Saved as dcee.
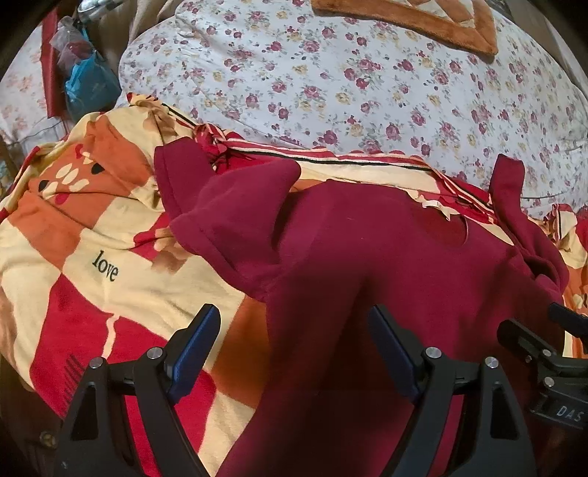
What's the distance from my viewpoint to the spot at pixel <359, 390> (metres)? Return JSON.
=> {"estimate_m": 0.121}
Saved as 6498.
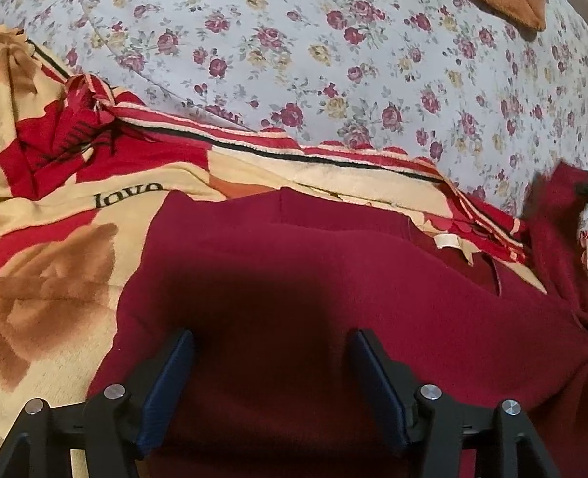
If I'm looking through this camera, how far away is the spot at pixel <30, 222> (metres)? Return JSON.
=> {"estimate_m": 0.151}
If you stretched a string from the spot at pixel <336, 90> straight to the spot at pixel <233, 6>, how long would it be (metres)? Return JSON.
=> {"estimate_m": 0.154}
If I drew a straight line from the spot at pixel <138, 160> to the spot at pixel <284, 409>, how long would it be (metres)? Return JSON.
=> {"estimate_m": 0.232}
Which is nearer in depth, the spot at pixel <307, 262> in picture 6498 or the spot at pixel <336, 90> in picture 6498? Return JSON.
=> {"estimate": "spot at pixel <307, 262> in picture 6498"}
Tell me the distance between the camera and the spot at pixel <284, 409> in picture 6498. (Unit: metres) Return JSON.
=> {"estimate_m": 0.096}
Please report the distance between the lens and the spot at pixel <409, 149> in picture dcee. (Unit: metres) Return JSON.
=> {"estimate_m": 0.325}
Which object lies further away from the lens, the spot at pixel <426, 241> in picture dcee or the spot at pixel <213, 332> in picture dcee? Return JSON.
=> {"estimate": "spot at pixel <426, 241> in picture dcee"}
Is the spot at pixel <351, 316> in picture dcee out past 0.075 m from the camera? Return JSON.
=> {"estimate": true}
